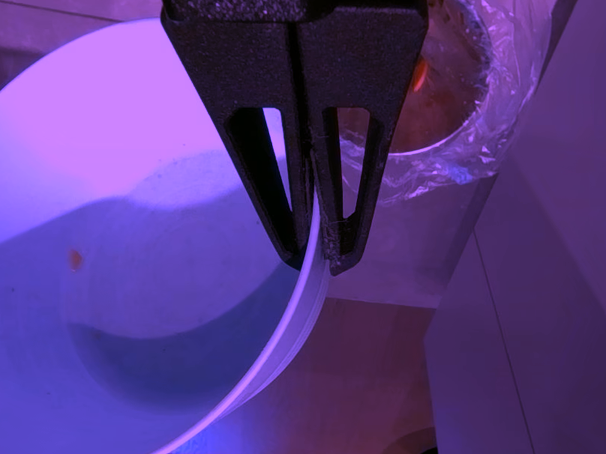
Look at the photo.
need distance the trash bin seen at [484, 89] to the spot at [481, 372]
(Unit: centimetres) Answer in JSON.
{"value_cm": 46.6}
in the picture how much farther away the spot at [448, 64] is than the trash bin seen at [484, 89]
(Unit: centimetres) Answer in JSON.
{"value_cm": 7.7}
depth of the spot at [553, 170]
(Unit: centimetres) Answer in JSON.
{"value_cm": 61.5}
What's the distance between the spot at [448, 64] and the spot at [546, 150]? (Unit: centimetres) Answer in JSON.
{"value_cm": 19.6}
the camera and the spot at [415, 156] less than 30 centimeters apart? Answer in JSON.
{"value": false}
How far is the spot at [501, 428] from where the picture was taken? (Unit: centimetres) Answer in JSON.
{"value_cm": 65.9}
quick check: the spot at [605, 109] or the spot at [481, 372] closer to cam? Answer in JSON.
{"value": "spot at [605, 109]"}
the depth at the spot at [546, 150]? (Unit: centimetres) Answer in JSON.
{"value_cm": 64.1}
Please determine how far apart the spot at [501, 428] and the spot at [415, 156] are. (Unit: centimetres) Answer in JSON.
{"value_cm": 41.0}
